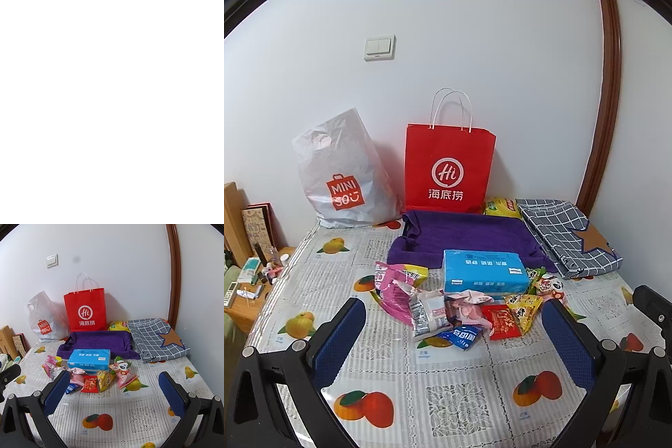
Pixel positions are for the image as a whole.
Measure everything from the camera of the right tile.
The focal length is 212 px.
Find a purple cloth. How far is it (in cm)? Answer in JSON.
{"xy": [469, 238], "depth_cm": 56.4}
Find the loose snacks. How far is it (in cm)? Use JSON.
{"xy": [458, 310], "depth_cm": 32.7}
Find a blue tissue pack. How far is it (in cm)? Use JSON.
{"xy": [484, 276], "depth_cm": 36.2}
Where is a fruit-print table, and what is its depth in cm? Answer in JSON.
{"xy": [458, 397], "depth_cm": 22.7}
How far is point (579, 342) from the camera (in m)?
0.068
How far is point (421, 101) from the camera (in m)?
0.514
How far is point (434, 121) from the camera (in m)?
0.558
